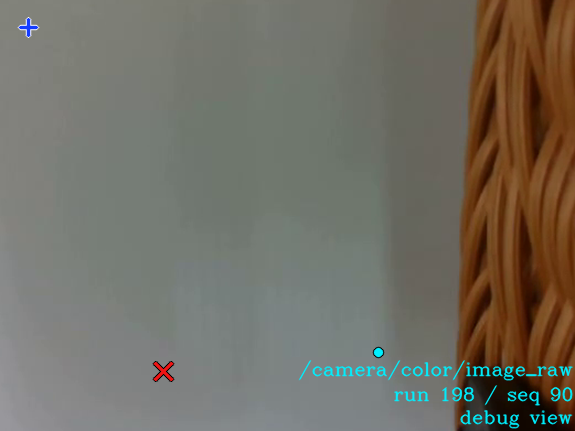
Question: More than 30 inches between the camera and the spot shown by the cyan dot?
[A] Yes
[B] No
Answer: [B]

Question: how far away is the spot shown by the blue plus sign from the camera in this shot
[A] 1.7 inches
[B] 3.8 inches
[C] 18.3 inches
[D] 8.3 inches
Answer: [D]

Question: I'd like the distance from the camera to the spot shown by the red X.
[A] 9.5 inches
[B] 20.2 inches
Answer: [A]

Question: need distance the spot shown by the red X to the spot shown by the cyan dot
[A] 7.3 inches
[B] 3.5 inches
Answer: [B]

